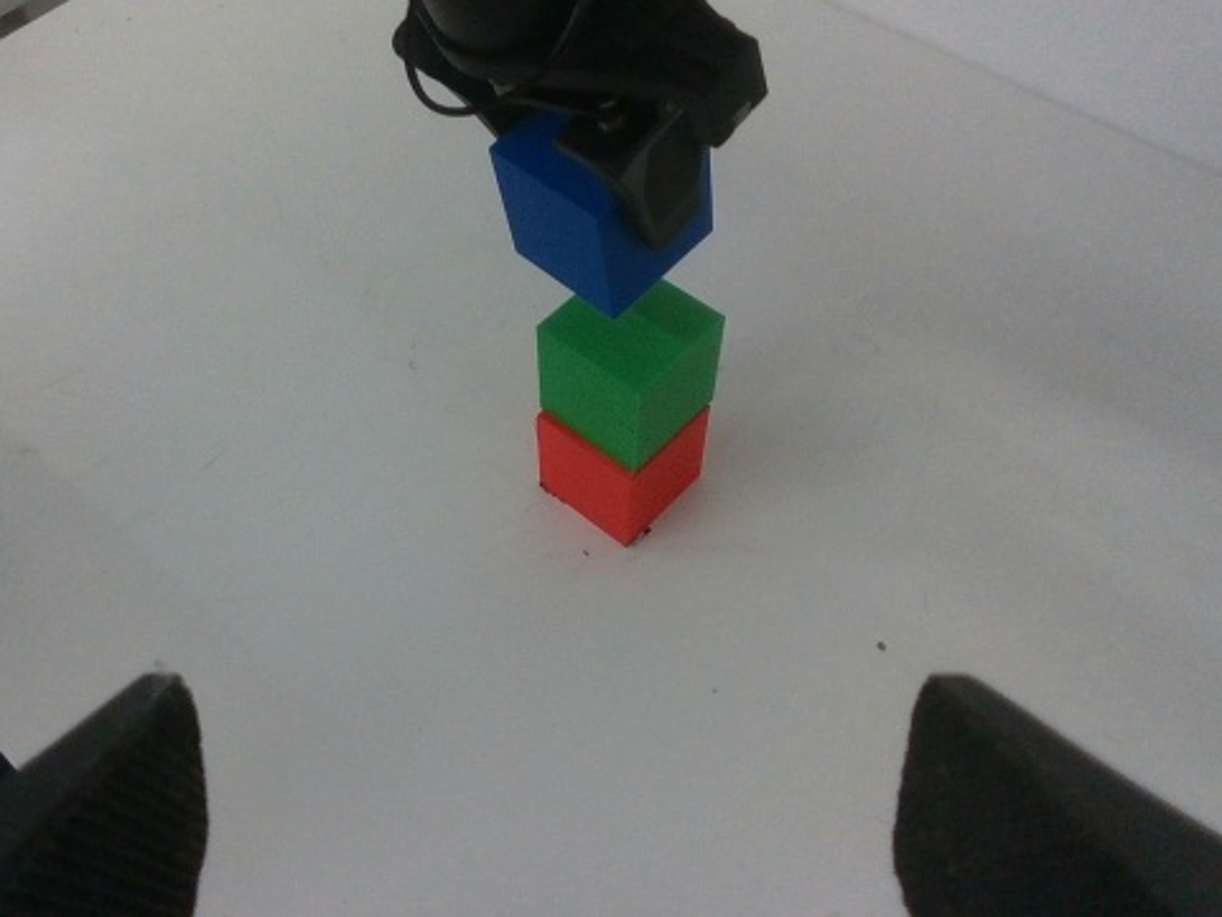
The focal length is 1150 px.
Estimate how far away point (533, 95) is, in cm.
30.9
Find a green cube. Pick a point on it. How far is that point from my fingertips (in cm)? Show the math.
Where the fingertips would meet: at (553, 762), depth: about 11.9 cm
Green cube: at (627, 368), depth: about 40.3 cm
Forward = object depth - fingertip depth = 40.3 - 11.9 = 28.4 cm
Right of the fingertips: about 4.2 cm
Down from the fingertips: about -6.2 cm
Straight-line distance = sqrt(forward^2 + right^2 + down^2) = sqrt(28.4^2 + 4.2^2 + (-6.2)^2) = 29.4 cm
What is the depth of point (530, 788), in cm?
42.6
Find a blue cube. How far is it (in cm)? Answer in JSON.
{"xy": [576, 240], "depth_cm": 35.1}
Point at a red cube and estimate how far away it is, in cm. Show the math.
Position in the image: (622, 497)
Edges: (541, 480), (699, 475)
Size in pixels = sqrt((699 - 541)^2 + (480 - 475)^2) = 158 px
Actual size: about 6.6 cm
Depth = focal length * actual size / size in pixels = 1150 * 6.6 / 158 = 48.0 cm
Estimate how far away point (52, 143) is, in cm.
64.5
